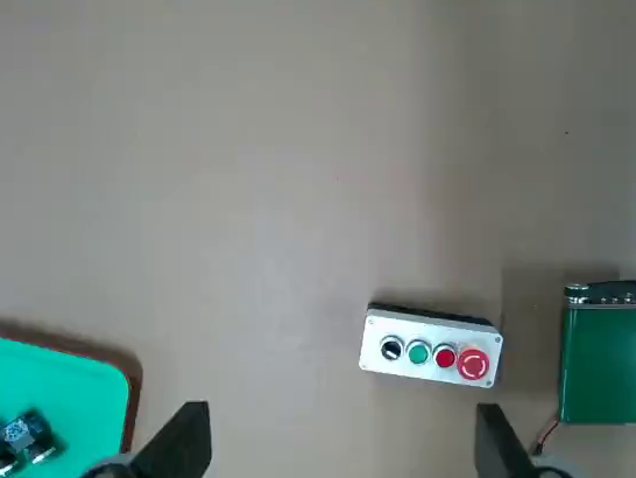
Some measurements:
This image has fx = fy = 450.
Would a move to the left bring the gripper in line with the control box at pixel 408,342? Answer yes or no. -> No
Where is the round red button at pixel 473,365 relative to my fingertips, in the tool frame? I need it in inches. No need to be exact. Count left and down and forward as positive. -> (-5, 5, 15)
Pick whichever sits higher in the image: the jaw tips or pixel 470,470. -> The jaw tips
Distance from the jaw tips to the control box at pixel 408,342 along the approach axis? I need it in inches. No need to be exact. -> 15
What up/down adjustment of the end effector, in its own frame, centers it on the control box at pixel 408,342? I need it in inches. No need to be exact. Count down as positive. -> 4
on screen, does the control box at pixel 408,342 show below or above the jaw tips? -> Above
